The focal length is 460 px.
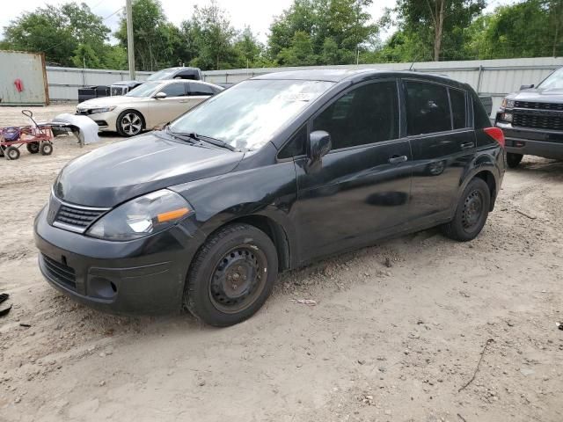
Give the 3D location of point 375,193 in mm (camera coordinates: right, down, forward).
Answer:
(778, -142, 3799)

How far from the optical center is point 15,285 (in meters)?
3.71

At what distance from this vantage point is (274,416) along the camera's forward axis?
7.95ft

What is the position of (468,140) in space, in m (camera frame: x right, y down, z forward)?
(1.89, -0.72, 4.62)

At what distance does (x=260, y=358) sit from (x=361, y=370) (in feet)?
2.07

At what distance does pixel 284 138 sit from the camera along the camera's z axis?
129 inches

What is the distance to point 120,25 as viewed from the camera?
47219 mm

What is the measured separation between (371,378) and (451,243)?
2663mm

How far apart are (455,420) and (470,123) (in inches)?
126

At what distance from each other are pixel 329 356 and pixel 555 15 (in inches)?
1349

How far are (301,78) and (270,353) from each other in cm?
229

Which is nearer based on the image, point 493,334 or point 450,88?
point 493,334

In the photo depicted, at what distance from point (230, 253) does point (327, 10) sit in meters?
45.0

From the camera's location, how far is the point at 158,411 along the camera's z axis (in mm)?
2432

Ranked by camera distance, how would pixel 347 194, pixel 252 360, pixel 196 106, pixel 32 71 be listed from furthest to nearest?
pixel 32 71
pixel 196 106
pixel 347 194
pixel 252 360

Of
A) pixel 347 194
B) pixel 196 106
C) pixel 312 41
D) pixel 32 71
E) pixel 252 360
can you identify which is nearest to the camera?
pixel 252 360

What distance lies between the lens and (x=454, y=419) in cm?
243

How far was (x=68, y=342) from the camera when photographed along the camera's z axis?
9.84 ft

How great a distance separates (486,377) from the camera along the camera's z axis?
9.11ft

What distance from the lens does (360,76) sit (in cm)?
379

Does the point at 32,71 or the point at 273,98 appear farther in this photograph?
the point at 32,71

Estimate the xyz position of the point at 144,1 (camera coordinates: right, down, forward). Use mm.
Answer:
(-13054, -20022, 43656)
